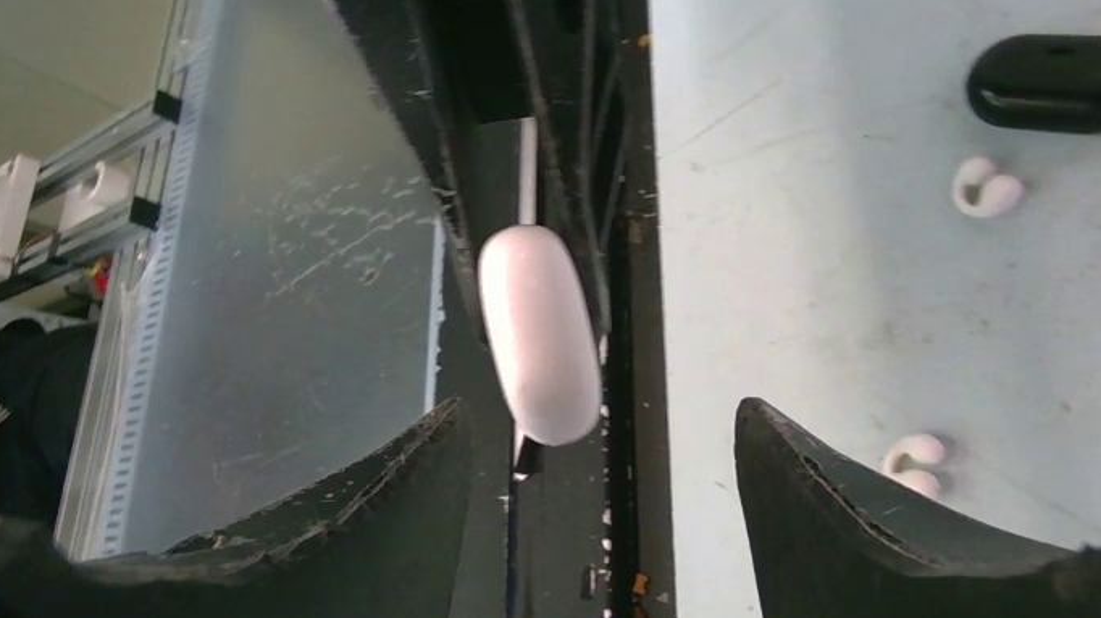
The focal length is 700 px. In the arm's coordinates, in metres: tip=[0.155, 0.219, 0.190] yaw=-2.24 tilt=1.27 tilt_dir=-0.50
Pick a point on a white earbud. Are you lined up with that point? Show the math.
White earbud: pixel (985, 192)
Spot straight below the gripper: (817, 496)
Gap right in the picture ≈ 0.086 m
Gap up in the picture ≈ 0.117 m
Picture right, in the arm's axes = (cos(yaw), sin(yaw)) = (cos(-2.24), sin(-2.24)) = (-0.620, -0.784)
Picture up, in the arm's axes = (-sin(yaw), cos(yaw)) = (0.784, -0.620)
Move = gap right * picture right + gap up * picture up = 0.086 * (-0.620, -0.784) + 0.117 * (0.784, -0.620) = (0.038, -0.140) m
New position = tip + move = (0.155, 0.219) + (0.038, -0.140) = (0.193, 0.079) m
Distance to move = sqrt(0.038^2 + (-0.140)^2) = 0.145 m
Lined up (within 0.02 m)? 0.145 >= 0.02, so no
